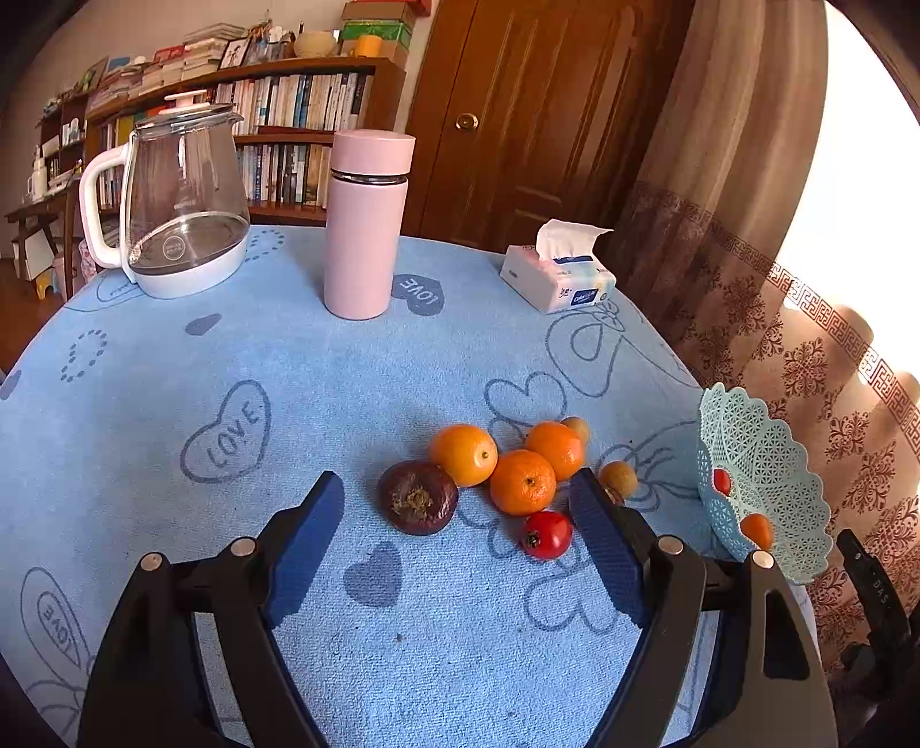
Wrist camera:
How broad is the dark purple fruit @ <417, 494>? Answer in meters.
around 0.041 meters

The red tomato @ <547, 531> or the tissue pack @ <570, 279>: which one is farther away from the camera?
the tissue pack

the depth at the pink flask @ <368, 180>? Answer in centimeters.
around 22.4 centimeters

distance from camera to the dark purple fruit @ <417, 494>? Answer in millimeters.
around 175 millimeters

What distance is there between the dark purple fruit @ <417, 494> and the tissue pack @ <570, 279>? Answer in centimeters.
around 30.4 centimeters

